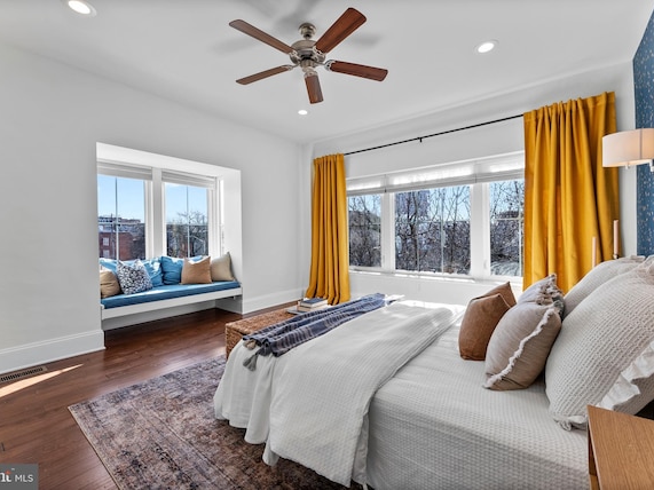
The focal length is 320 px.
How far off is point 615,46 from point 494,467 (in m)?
3.42

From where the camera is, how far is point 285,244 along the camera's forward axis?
5075 millimetres

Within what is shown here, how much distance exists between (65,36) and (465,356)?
11.5ft

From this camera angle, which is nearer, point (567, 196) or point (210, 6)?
point (210, 6)

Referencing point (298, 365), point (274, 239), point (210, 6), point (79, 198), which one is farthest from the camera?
point (274, 239)

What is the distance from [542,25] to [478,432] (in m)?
2.81

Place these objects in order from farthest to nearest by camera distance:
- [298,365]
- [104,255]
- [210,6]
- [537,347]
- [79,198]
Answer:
[104,255], [79,198], [210,6], [298,365], [537,347]

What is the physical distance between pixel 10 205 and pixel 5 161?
35 cm

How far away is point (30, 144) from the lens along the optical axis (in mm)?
2642

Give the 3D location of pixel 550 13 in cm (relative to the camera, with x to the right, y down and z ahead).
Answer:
(155, -161, 221)

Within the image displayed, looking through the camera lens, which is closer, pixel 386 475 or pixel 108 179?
pixel 386 475

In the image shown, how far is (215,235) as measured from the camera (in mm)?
4881

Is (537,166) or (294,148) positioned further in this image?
(294,148)

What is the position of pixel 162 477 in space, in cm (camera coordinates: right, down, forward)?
(-74, 104, 141)

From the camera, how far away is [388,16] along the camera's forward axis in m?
2.21

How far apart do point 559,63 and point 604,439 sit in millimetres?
3387

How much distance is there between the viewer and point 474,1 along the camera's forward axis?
2.09m

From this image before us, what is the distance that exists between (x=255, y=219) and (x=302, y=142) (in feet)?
5.09

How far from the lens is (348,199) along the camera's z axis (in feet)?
16.3

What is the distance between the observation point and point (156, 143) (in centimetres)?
344

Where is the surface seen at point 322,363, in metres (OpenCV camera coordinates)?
(-0.02, 0.52, 1.38)

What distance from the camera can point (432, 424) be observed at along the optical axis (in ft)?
3.50

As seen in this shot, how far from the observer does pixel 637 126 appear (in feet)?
8.85
